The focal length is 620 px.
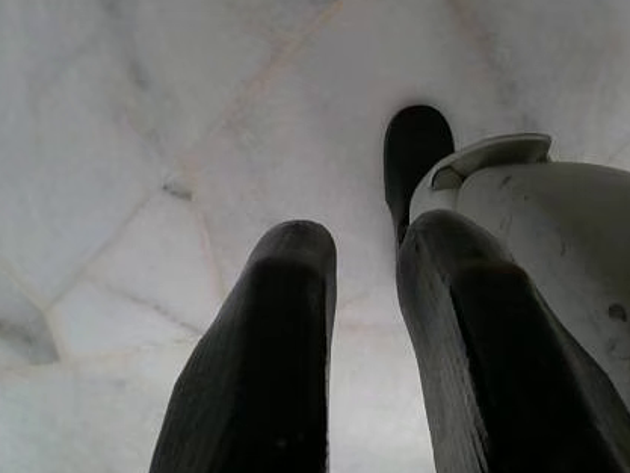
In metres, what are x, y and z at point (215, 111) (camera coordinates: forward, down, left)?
(0.633, -0.131, 0.103)

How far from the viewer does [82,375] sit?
694mm

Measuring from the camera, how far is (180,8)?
618 mm

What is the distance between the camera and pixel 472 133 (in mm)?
620

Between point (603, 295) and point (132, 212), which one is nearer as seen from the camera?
point (603, 295)

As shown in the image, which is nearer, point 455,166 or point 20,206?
point 455,166

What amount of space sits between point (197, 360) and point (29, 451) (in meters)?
0.750

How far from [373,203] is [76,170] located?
31.9 centimetres

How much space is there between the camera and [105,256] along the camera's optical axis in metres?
0.670

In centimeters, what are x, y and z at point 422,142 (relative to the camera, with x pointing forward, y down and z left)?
(61.2, -9.5, -10.8)

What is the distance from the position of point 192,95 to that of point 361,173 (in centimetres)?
19.3

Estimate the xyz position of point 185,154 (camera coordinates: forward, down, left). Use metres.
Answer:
(0.644, -0.086, 0.136)

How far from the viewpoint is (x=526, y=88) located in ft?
2.000

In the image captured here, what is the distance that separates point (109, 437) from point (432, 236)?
0.700 m

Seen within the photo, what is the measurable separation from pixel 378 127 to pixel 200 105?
0.610ft

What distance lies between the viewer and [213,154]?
0.641 metres

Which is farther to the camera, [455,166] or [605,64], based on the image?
[605,64]

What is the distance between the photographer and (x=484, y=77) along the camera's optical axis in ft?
2.000

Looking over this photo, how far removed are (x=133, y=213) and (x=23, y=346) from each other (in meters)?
0.200

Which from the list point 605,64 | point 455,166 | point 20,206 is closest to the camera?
point 455,166

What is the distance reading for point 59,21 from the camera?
2.074 feet

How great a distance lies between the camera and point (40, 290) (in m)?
0.683

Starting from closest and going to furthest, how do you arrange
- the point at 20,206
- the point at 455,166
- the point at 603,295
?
1. the point at 603,295
2. the point at 455,166
3. the point at 20,206
